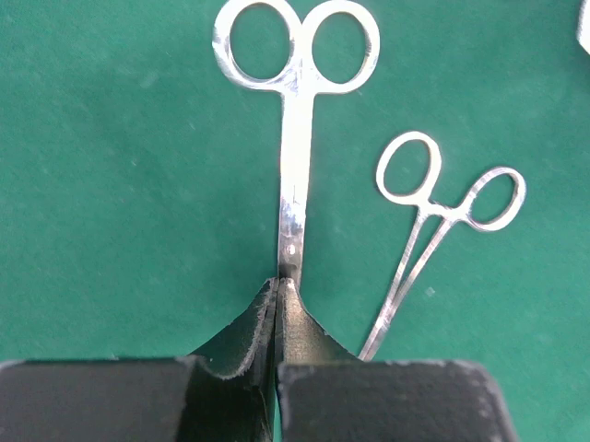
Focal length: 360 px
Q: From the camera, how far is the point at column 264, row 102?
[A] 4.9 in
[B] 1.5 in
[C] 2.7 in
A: A
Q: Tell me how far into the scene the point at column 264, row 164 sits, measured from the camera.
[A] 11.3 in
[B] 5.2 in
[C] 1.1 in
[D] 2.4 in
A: B
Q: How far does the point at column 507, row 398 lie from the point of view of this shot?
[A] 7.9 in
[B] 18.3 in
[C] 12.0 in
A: A
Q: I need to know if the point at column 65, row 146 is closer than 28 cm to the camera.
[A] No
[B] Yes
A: B
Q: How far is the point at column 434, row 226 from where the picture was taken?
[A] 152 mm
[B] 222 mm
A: A
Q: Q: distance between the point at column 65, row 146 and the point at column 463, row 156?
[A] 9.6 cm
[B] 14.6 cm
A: B
